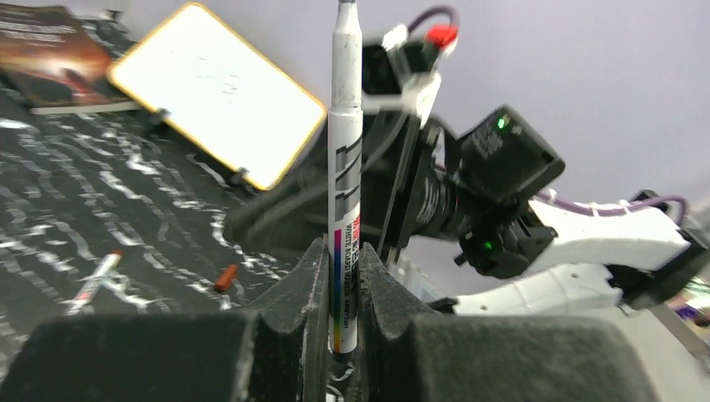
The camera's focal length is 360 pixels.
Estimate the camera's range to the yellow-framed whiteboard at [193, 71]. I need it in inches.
Maybe 23.2 in.

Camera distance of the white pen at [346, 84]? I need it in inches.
Around 3.8 in.

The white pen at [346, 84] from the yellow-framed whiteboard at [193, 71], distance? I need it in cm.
Looks like 58.5 cm.

